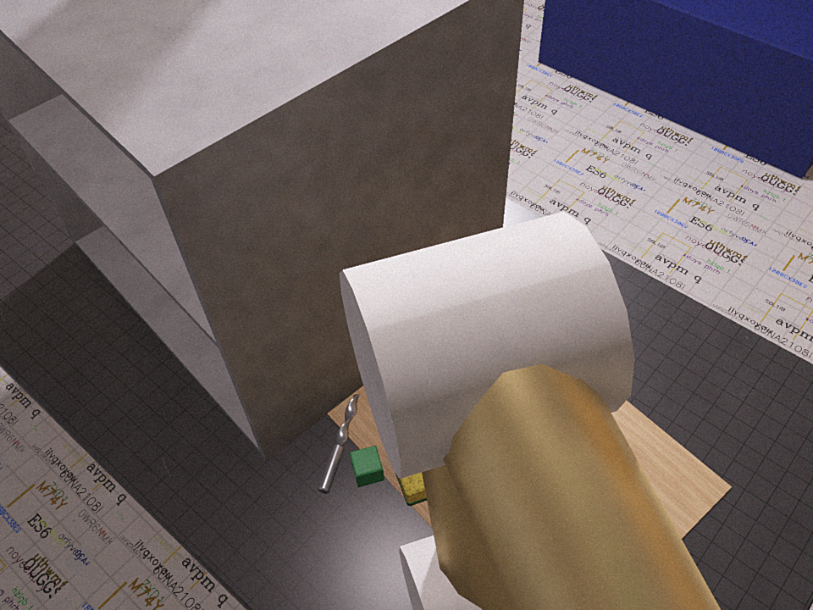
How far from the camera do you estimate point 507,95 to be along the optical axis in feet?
2.157

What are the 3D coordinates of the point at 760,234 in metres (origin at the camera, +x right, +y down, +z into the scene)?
(0.786, -0.157, 1.721)

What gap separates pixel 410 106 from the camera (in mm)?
575

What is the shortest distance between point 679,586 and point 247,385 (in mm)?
424

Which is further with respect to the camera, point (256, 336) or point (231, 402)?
point (231, 402)

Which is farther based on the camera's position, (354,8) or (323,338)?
(323,338)

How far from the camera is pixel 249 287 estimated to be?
0.570m

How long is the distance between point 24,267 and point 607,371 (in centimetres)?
78.2

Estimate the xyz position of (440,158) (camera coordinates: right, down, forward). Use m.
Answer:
(0.029, -0.121, 0.644)

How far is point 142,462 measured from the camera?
2.446 feet

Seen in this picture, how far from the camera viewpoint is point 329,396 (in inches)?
29.64

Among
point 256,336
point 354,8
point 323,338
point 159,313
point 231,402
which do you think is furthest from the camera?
point 159,313

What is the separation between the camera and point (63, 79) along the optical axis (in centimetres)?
51.1

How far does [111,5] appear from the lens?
0.564 metres

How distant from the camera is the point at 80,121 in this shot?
0.767 metres

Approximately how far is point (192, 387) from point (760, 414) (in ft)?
1.855

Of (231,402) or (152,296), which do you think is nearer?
(231,402)

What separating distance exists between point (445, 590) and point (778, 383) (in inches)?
19.65

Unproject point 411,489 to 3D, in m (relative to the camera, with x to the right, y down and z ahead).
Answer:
(0.004, 0.164, 0.689)

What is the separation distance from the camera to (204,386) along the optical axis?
30.92 inches

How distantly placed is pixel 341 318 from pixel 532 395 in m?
0.379

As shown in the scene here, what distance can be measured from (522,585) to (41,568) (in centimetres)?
125.8

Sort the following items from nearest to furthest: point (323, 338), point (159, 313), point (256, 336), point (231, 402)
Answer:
1. point (256, 336)
2. point (323, 338)
3. point (231, 402)
4. point (159, 313)
